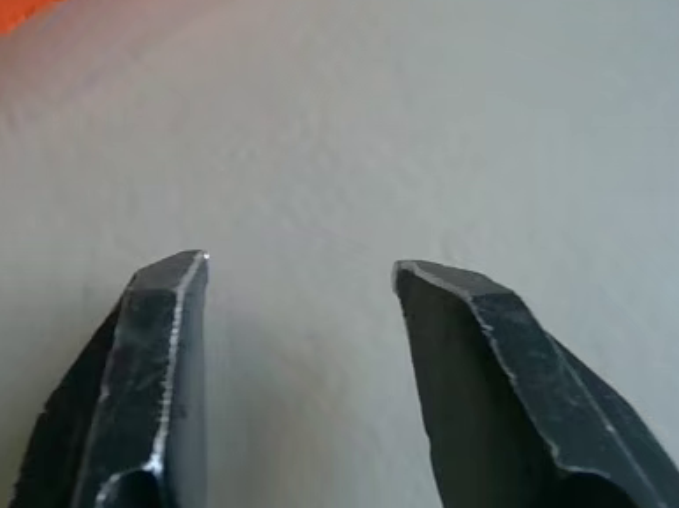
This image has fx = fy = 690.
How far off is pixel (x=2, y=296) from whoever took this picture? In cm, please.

10.6

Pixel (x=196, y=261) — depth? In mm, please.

86

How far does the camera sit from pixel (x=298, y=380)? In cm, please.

11.7

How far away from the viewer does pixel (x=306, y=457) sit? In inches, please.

4.4

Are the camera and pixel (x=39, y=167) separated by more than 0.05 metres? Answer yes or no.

yes

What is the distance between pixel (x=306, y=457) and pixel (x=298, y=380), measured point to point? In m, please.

0.013

